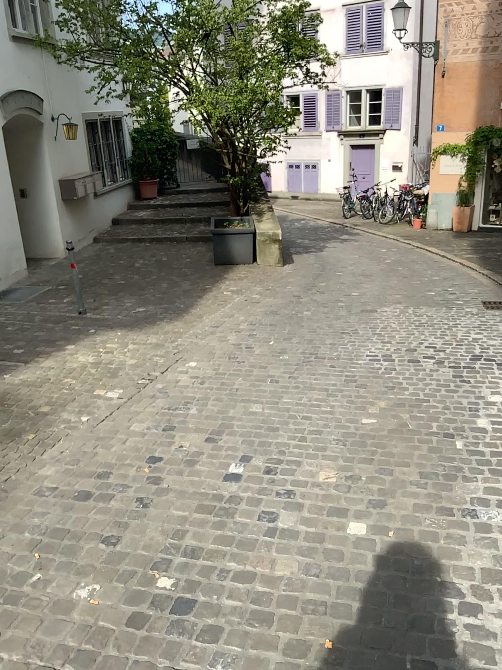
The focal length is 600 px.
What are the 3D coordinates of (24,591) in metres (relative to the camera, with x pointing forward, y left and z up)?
(2.31, 0.87, -0.99)

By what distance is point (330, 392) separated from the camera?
4189 mm

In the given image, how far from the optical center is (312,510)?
278cm

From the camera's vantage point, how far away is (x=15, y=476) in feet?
10.4

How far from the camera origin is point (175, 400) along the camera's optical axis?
13.6ft

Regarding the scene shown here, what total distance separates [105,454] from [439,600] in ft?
6.43

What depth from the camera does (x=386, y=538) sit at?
255 cm

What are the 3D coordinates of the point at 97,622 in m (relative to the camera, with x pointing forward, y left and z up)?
(2.14, 0.55, -1.02)

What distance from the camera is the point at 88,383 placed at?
4474 millimetres

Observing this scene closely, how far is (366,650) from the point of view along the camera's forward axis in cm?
196

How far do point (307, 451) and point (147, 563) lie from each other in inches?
47.0

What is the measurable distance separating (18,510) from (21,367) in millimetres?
2129

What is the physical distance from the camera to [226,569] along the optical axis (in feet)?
7.88

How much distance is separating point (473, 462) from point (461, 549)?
0.76 m

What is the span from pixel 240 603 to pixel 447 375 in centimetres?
276

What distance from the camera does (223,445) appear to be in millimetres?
3458

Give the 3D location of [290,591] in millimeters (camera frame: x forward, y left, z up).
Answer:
(2261, -149, -962)

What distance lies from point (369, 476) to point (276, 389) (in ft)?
4.39
